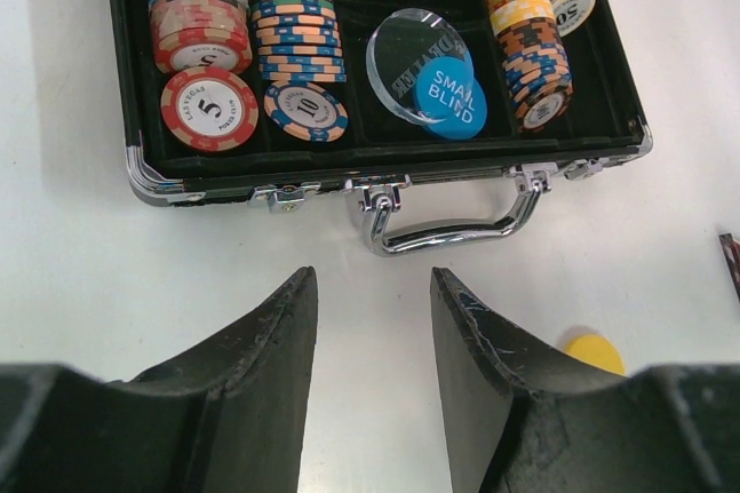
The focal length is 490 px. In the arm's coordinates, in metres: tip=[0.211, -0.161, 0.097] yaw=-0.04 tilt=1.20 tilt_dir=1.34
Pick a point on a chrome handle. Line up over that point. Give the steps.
Chrome handle: pixel (448, 232)
Spot straight below the gripper: (290, 306)
Error right in the picture ~ 0.081 m
Error up in the picture ~ 0.041 m
Picture right, in the arm's axes = (cos(yaw), sin(yaw)) = (cos(-0.04), sin(-0.04)) = (0.999, -0.040)
Picture up, in the arm's axes = (-sin(yaw), cos(yaw)) = (0.040, 0.999)
Move = error right * picture right + error up * picture up = 0.081 * (0.999, -0.040) + 0.041 * (0.040, 0.999) = (0.083, 0.038) m
New position = tip + move = (0.211, -0.161) + (0.083, 0.038) = (0.294, -0.123) m
Length of the move = sqrt(0.083**2 + 0.038**2) = 0.091 m
Already lined up (within 0.02 m)? 0.091 >= 0.02, so no
